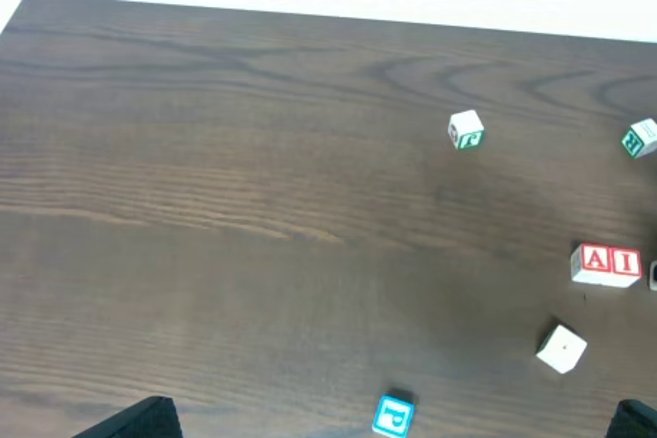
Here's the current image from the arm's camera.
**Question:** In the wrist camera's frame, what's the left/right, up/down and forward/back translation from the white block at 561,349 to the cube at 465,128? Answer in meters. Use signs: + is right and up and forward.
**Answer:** [-0.07, +0.23, +0.10]

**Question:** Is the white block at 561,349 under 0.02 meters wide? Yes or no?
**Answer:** No.

